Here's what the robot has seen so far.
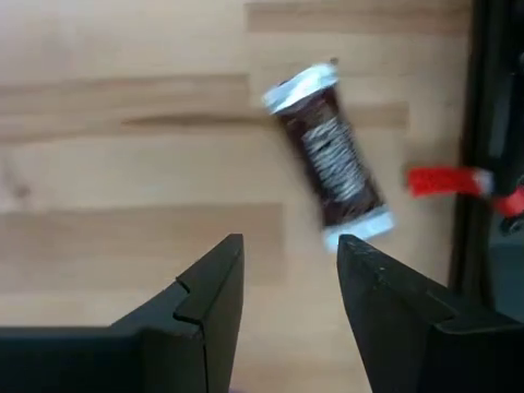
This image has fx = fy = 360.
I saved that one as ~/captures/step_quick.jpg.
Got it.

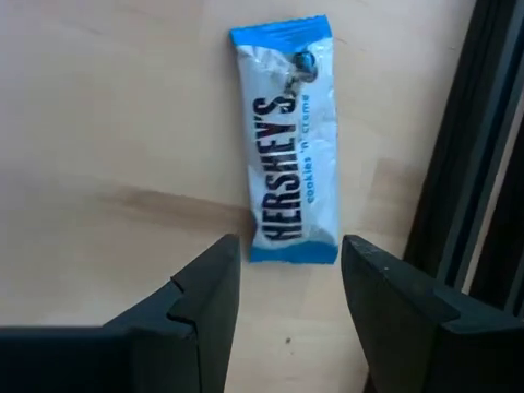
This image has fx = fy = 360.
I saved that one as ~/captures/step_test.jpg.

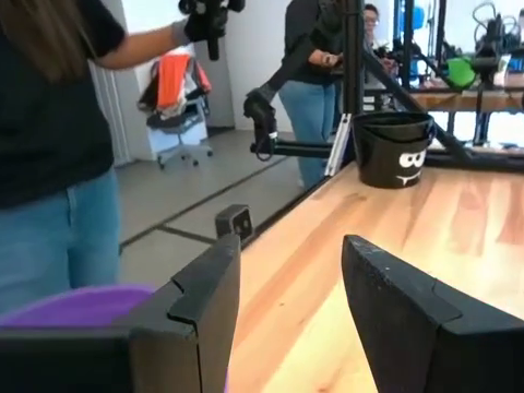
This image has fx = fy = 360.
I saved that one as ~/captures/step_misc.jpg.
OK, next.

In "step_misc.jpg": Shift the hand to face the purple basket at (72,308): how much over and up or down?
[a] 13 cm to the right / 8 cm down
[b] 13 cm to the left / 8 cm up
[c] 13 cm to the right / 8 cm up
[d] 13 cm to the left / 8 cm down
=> [d] 13 cm to the left / 8 cm down
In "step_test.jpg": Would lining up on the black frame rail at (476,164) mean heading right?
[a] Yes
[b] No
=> [a] Yes
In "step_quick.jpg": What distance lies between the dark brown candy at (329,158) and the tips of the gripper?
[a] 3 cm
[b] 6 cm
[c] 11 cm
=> [b] 6 cm
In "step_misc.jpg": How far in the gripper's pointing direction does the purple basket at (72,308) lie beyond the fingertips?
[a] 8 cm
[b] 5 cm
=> [a] 8 cm
